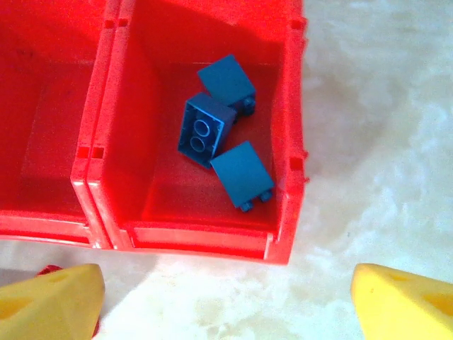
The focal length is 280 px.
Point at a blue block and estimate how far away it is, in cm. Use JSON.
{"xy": [239, 169], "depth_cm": 19.8}
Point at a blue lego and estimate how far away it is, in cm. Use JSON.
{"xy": [224, 78], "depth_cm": 21.4}
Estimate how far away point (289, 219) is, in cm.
15.9
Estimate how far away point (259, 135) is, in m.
0.233
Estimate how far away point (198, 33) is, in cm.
21.6
